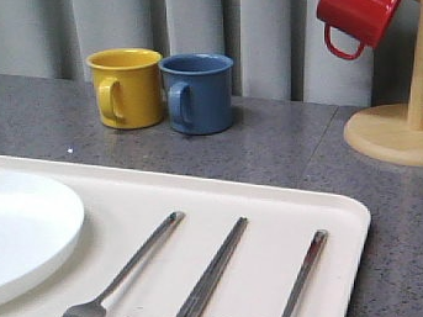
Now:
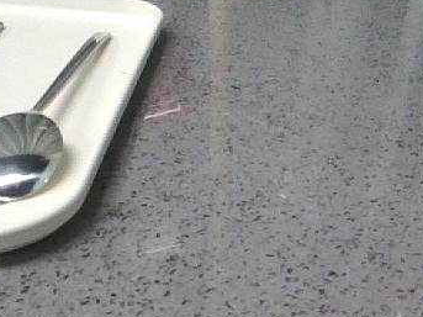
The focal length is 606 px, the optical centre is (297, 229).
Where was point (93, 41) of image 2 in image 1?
[315, 242]
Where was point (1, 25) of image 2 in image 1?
[246, 220]
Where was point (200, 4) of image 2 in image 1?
[398, 189]
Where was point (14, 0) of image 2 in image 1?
[254, 194]
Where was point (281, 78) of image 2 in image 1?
out of view
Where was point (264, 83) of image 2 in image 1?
out of view
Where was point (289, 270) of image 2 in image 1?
out of view
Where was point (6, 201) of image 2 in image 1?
out of view
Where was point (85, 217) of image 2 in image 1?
out of view
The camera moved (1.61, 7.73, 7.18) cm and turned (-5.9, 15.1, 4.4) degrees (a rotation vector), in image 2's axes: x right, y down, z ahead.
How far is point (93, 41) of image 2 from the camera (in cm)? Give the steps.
In image 1: (315, 242)
Lens distortion: small
Without the rotation = (315, 242) rotated by (5.9, -15.1, -4.4) degrees = (151, 184)
Parallax in y = 184 - 41 = 143 px
Pixels from centre = 184 - 229 = -45 px
Depth = (focal length * move down - pixels from centre * move ahead) / parallax = (606 * 7.73 - (-45) * 7.18) / 143 = (4684.38 - (-323.1)) / 143 = 5007.48 / 143 = 35.0 cm
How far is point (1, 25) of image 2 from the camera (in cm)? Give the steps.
In image 1: (246, 220)
Lens distortion: small
Without the rotation = (246, 220) rotated by (5.9, -15.1, -4.4) degrees = (73, 165)
Parallax in y = 165 - 25 = 140 px
Pixels from centre = 165 - 229 = -64 px
Depth = (focal length * move down - pixels from centre * move ahead) / parallax = (606 * 7.73 - (-64) * 7.18) / 140 = (4684.38 - (-459.52)) / 140 = 5143.9 / 140 = 36.7 cm
